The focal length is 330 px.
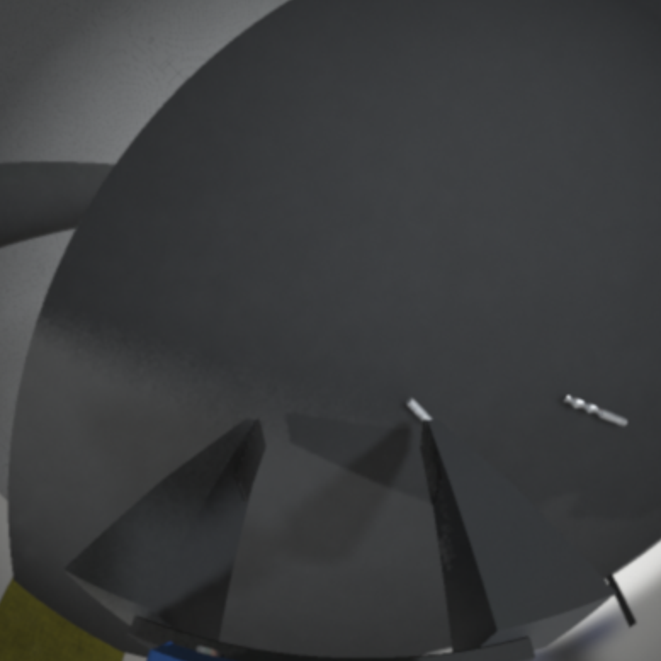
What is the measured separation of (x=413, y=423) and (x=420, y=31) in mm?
150

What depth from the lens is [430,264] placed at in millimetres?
103

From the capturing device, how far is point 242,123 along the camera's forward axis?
0.090 metres

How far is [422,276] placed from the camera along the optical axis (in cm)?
10.5

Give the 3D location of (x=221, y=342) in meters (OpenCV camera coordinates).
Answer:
(-0.041, 0.004, 0.119)

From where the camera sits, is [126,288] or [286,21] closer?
[286,21]

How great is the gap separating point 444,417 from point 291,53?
0.148 meters

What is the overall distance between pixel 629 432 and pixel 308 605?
0.898ft

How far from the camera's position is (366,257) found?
0.342ft

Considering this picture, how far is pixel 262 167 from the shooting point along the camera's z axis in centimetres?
9.6

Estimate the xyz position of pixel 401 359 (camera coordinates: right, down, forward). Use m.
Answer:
(0.026, 0.010, 0.116)

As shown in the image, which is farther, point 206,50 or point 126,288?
point 206,50

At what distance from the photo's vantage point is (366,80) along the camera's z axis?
8.3 cm

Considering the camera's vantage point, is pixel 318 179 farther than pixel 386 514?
No

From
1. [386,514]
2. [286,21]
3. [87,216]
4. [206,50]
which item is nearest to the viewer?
[286,21]

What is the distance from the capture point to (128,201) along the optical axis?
0.331ft

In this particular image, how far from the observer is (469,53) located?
0.075m

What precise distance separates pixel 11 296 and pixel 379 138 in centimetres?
200.0

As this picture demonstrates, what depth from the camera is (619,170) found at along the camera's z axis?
0.080 meters

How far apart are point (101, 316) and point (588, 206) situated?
201mm

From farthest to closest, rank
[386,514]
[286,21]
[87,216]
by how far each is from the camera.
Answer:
[386,514] → [87,216] → [286,21]

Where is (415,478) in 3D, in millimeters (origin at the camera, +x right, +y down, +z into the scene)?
(39, 69, 138)

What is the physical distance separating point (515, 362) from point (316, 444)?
9.0cm
